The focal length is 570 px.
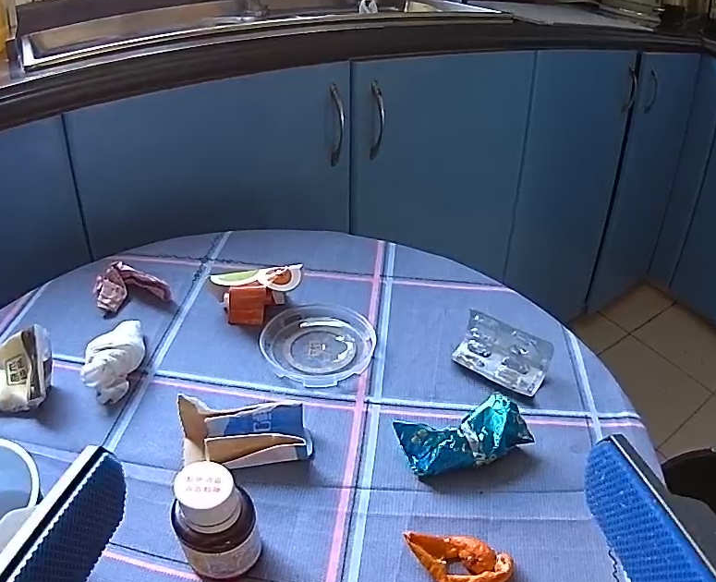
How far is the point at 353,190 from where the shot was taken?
818mm

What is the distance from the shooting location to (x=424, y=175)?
2.888 feet

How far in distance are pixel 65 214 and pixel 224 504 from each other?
1.572ft

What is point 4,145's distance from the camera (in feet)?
1.69

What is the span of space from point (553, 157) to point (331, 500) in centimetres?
90.5

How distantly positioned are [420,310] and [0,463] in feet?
1.16

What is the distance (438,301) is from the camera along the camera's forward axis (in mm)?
502

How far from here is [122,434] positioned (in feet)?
1.20

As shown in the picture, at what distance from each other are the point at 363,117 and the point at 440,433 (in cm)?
53.1

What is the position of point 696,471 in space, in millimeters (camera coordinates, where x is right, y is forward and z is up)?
(314, 442, -169)

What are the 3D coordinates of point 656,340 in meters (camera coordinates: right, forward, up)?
(0.820, 1.406, -0.138)

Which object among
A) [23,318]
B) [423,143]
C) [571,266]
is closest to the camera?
[23,318]

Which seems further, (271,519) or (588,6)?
(588,6)

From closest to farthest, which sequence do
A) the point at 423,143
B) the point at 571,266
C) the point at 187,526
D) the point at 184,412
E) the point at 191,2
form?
the point at 187,526
the point at 184,412
the point at 423,143
the point at 191,2
the point at 571,266

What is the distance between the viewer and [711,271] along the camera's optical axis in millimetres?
1389

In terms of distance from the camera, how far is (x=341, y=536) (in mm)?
309

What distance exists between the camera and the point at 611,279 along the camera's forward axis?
4.739ft

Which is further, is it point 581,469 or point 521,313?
point 521,313

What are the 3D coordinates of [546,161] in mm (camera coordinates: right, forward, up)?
(365, 1039, 251)

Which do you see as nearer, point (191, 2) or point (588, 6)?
point (191, 2)

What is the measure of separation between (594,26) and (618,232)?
1.867 feet

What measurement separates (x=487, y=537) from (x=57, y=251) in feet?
1.85

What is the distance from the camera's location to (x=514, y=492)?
334mm
